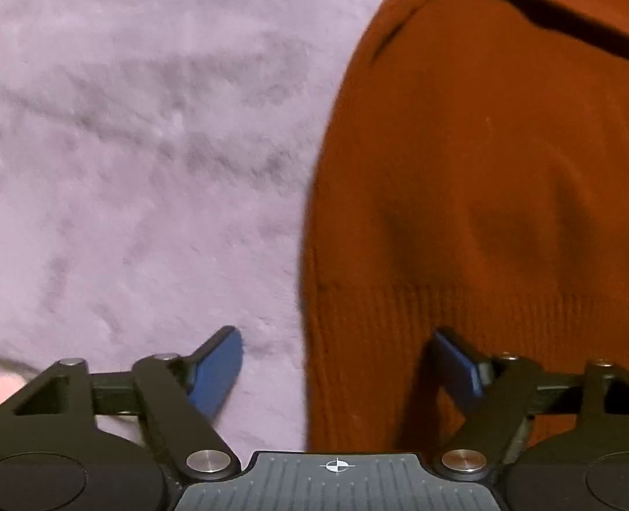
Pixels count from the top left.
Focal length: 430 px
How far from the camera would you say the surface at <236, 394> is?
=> 149 mm
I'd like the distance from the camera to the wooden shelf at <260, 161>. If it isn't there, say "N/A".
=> N/A
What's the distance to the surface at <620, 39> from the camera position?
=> 238 mm
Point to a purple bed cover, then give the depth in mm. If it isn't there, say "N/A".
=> <102, 109>, 187 mm
